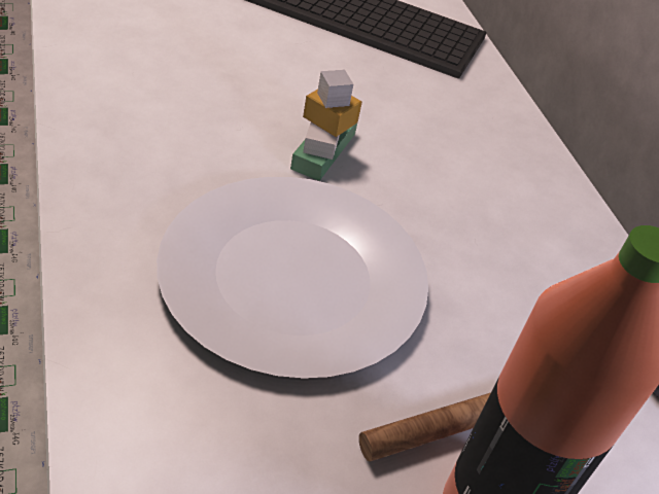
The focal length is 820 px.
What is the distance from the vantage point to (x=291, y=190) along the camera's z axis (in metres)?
0.892

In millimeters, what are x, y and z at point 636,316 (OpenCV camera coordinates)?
(175, 40, 465)

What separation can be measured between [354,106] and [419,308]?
254 mm

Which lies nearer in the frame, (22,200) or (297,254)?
(297,254)

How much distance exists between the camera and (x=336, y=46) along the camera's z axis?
1137mm

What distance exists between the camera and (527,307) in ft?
2.754

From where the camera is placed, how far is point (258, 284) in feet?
2.629

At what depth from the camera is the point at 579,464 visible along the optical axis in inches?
21.24

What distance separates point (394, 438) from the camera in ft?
2.222

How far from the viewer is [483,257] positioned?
0.882 meters

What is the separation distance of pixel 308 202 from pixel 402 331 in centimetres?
19.5

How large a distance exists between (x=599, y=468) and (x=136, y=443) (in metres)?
0.398

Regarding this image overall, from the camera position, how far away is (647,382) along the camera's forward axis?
1.581ft

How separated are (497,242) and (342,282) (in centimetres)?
19.6

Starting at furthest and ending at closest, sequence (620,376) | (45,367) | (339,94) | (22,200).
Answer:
1. (22,200)
2. (339,94)
3. (45,367)
4. (620,376)

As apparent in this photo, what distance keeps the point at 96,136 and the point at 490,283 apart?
0.469m

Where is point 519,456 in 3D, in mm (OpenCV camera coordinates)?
(128, 141, 551)

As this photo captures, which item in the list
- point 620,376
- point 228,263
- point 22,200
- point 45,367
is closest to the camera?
point 620,376

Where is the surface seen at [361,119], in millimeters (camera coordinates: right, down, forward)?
(41, -160, 1026)

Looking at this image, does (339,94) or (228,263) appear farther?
(339,94)

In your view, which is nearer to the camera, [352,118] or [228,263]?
[228,263]

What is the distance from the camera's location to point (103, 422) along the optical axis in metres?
0.675

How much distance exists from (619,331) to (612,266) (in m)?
0.038
